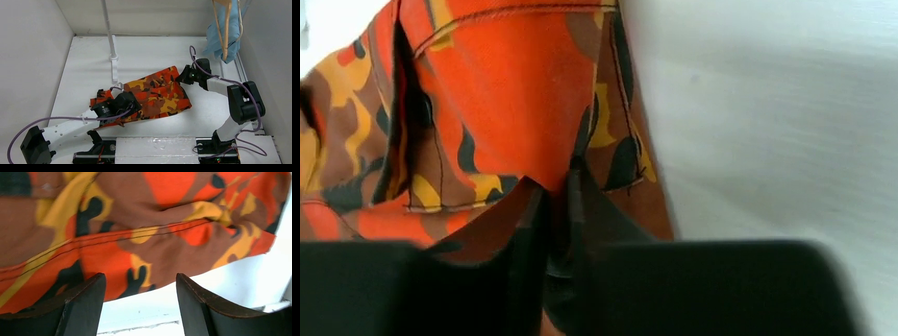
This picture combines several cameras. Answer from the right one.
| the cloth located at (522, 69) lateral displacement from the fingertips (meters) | 0.011 left |
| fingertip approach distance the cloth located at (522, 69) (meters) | 0.008 |
